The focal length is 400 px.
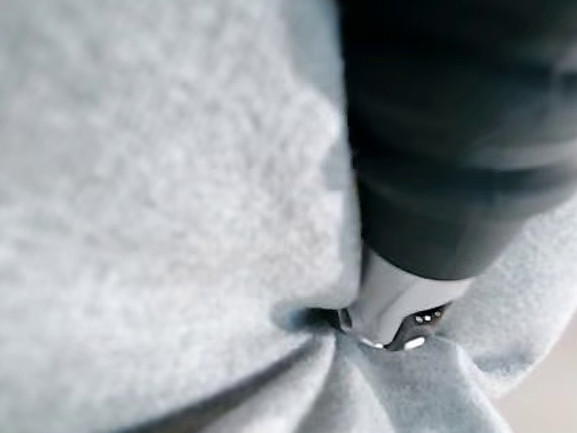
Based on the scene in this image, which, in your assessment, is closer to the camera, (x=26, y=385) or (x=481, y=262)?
(x=26, y=385)

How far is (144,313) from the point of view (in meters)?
0.061

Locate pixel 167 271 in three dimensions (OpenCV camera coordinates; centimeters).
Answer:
(-1.9, 0.8, 6.2)

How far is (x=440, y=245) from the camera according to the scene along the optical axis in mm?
71

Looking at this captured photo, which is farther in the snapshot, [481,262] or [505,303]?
[505,303]

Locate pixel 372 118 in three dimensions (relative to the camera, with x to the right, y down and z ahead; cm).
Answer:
(1.3, -1.5, 6.4)

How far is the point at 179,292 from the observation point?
64 mm

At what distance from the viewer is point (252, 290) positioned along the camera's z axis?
0.070 meters

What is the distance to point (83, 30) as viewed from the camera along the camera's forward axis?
4.6 cm

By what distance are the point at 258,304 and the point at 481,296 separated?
6.2 centimetres

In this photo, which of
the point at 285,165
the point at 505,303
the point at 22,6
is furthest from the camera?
the point at 505,303

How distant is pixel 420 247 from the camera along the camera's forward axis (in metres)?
0.071

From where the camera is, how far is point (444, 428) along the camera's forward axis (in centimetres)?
9.2

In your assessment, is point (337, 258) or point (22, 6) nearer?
point (22, 6)

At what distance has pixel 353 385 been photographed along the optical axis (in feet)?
0.279

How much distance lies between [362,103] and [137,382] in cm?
5.6

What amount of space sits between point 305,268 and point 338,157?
20mm

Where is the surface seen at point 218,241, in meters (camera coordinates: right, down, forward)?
(-0.011, 0.004, 0.065)

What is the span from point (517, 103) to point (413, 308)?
44 millimetres

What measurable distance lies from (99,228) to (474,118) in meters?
0.053

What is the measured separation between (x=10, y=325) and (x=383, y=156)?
0.189 ft

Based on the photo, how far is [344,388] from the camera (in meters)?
0.084

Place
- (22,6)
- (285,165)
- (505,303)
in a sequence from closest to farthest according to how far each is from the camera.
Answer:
(22,6) < (285,165) < (505,303)
